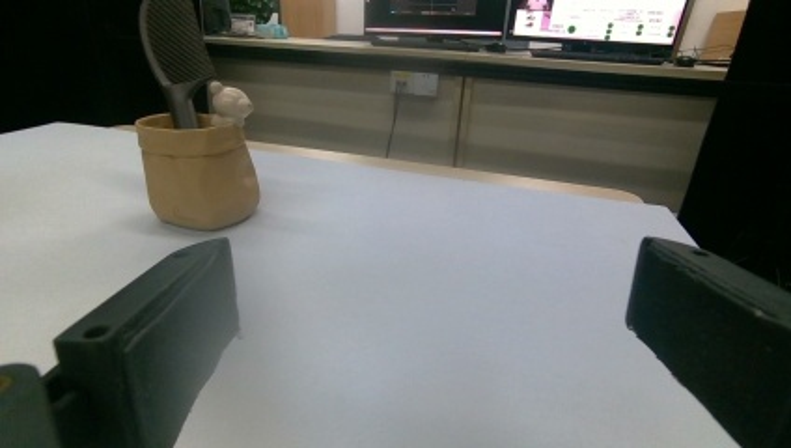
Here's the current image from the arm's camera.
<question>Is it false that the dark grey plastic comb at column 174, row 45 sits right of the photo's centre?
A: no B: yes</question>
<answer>B</answer>
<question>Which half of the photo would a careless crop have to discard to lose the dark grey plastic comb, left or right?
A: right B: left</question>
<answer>B</answer>
